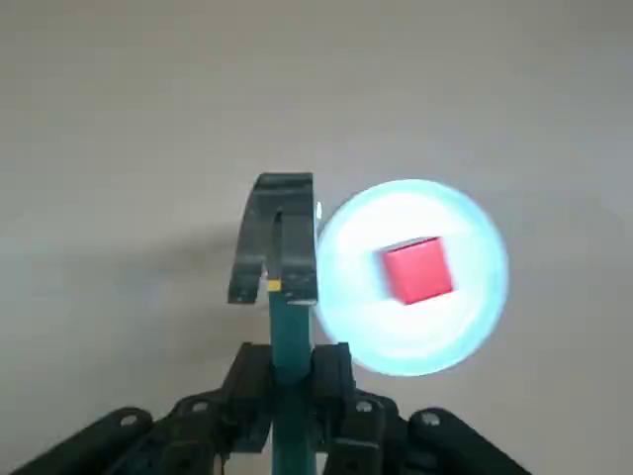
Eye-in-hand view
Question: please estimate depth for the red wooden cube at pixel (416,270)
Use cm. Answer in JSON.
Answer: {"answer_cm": 32.5}

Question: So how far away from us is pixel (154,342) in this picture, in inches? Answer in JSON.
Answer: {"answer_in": 14.1}

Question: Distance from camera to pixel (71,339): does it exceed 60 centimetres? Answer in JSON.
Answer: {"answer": false}

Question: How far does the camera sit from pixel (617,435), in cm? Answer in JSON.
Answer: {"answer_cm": 39.1}

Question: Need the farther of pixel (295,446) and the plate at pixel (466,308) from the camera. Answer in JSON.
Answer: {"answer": "plate at pixel (466,308)"}

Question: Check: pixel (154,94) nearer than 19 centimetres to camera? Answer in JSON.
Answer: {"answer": false}

